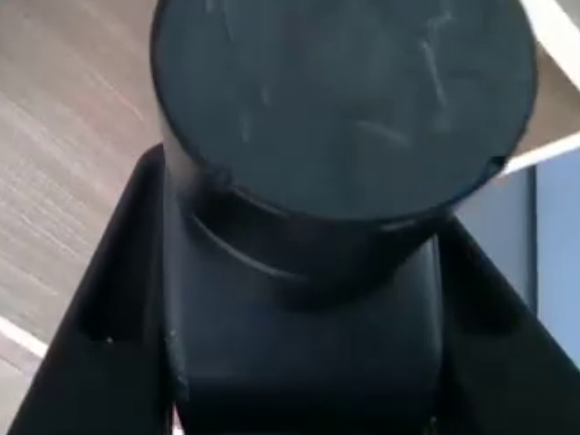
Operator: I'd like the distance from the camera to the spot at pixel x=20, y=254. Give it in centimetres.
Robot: 38.3 centimetres
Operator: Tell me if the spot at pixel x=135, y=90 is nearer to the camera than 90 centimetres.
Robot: yep
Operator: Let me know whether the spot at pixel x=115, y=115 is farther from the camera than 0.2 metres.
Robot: yep
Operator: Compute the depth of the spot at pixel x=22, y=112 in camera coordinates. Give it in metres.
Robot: 0.411 metres
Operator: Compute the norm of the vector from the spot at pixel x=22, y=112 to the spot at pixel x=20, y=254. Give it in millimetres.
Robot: 108 millimetres
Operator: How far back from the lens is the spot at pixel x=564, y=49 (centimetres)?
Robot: 43.8 centimetres
